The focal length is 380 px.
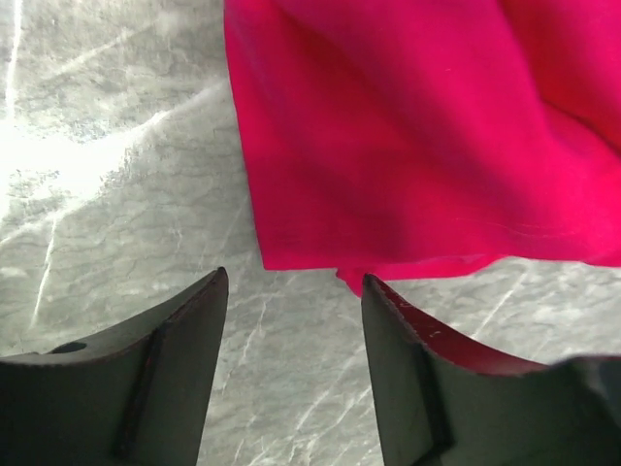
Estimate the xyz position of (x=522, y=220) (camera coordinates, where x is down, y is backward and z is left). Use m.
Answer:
(-0.005, -0.137, -0.077)

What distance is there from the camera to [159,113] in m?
0.146

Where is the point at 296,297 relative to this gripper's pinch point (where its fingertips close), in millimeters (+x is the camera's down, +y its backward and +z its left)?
(16, -59, 1)

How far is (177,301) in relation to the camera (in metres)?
0.109

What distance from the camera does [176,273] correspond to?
18.2 cm

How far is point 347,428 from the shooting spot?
0.927ft

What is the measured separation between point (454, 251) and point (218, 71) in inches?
4.76

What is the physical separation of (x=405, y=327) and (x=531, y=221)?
7.7 centimetres

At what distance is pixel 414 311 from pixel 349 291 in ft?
0.374

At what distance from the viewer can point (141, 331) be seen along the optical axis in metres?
0.086

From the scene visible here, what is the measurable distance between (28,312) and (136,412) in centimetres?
13.7

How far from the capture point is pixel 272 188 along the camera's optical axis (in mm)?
167

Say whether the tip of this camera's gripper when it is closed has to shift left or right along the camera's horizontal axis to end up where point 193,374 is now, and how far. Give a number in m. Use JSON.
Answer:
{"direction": "left", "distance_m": 0.026}

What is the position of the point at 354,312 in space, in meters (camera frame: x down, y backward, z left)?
(0.045, -0.225, -0.027)

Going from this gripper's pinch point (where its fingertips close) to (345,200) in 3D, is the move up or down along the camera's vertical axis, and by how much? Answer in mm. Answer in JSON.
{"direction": "up", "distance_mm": 33}

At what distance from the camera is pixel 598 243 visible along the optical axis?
0.139 m

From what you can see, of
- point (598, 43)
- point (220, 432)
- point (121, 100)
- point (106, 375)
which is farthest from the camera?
point (220, 432)

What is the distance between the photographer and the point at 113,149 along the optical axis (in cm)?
14.8

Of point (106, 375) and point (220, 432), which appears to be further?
point (220, 432)

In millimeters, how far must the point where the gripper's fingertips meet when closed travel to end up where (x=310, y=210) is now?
38

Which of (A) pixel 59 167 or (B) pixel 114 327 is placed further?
(A) pixel 59 167

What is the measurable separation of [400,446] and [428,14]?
0.355 feet

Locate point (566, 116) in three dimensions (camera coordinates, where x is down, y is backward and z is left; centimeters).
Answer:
(-4.0, -12.8, -8.8)

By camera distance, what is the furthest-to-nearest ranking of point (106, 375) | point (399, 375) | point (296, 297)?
point (296, 297) > point (399, 375) > point (106, 375)

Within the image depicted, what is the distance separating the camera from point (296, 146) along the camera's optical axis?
5.99 inches

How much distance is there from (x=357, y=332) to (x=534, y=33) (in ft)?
0.578

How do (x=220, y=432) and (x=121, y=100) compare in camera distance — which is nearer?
(x=121, y=100)
